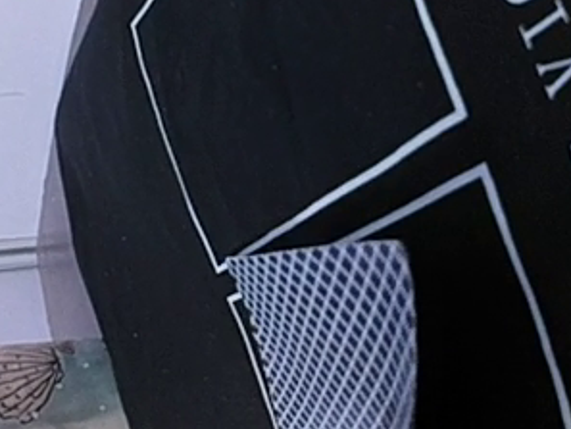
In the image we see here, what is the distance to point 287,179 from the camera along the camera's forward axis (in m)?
0.122

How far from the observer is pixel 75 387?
318 millimetres

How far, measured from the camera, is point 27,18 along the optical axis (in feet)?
1.142

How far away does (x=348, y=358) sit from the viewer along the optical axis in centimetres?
10.8

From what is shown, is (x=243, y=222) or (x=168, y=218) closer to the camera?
(x=243, y=222)

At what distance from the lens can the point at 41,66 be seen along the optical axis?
1.297 feet

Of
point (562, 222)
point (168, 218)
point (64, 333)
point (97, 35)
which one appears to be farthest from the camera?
point (64, 333)

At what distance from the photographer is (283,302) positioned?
126mm

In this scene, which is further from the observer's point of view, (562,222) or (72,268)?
(72,268)

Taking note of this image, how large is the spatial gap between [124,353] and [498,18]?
0.214m

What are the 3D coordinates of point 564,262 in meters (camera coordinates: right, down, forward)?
(0.032, 0.006, 0.072)

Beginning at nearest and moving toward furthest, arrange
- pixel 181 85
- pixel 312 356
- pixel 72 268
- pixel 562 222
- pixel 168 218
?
1. pixel 562 222
2. pixel 312 356
3. pixel 181 85
4. pixel 168 218
5. pixel 72 268

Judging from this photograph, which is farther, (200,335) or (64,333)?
(64,333)

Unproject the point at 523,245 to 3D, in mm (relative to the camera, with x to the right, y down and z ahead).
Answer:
(29, 4, 77)

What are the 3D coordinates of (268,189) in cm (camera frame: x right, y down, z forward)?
(-0.3, -0.5, 12.8)

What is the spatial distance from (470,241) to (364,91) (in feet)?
0.096

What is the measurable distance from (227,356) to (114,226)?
8.8cm

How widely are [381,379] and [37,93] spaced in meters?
0.388

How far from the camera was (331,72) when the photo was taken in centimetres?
10.4

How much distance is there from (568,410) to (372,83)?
55mm

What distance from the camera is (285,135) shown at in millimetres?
119

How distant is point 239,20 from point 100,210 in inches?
5.19

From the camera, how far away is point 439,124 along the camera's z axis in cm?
8.6
